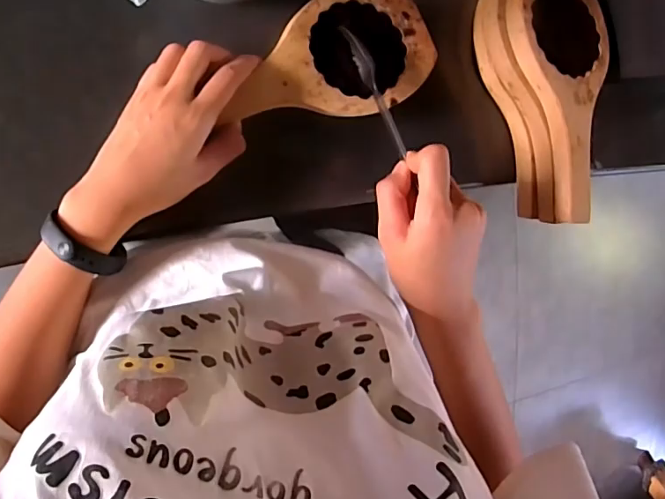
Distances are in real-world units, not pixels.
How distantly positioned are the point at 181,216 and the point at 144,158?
127mm

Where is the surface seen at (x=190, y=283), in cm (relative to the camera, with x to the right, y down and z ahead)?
(-9.6, 2.3, 35.7)

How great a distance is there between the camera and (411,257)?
348 mm

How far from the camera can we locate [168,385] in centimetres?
22.8

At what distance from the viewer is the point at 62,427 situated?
20.4 centimetres

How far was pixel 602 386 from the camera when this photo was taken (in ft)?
6.21

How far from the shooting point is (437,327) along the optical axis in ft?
1.22

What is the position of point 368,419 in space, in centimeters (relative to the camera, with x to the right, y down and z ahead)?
(1.9, 8.3, 25.8)

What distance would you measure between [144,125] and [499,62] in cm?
28.0

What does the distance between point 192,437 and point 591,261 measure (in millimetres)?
1750

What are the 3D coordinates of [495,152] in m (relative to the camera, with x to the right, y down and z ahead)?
(0.153, -0.091, 0.484)

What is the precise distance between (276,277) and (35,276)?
0.526 ft

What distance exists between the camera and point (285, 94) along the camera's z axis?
376 mm

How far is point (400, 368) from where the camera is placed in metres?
0.29

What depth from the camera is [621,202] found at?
5.314 feet

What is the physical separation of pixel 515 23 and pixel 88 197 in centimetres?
33.8

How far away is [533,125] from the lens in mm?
427
